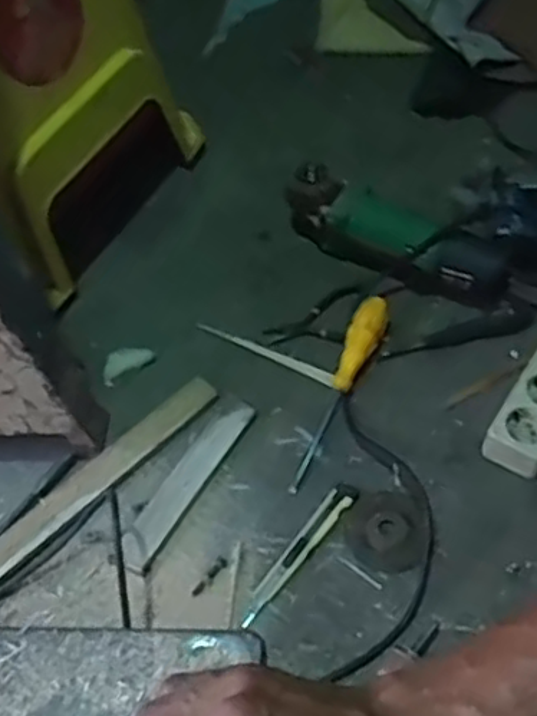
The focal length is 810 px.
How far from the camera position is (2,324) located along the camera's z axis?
0.614 meters

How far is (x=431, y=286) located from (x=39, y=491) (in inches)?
17.84

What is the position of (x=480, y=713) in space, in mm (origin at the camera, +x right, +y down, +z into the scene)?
(94, 159, 349)

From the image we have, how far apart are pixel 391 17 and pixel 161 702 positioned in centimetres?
101.2

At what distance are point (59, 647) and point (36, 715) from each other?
0.116ft

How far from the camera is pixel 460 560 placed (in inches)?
27.26

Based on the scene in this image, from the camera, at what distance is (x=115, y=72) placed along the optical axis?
844 mm

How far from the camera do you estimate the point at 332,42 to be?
3.763ft

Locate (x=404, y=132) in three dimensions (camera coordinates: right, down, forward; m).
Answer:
(0.165, -0.273, 1.002)

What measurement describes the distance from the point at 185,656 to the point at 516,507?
408mm

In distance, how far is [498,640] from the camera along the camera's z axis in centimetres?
36.9

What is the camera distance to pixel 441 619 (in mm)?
661

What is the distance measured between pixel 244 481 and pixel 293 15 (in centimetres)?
72.4

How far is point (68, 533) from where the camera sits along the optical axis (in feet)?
2.415

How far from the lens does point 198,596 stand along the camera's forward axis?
2.272ft

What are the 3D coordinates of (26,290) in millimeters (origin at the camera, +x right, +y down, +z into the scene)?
(-196, -54, 663)

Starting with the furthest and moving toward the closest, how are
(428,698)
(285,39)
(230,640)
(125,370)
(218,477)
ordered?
(285,39) > (125,370) > (218,477) > (230,640) > (428,698)

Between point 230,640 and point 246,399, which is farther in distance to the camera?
point 246,399

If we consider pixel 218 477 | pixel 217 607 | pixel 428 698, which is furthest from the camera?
pixel 218 477

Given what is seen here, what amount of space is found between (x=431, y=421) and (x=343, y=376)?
9.6 cm

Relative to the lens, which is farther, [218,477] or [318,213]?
[318,213]

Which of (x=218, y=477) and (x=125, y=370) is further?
(x=125, y=370)

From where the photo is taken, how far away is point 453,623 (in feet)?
2.157
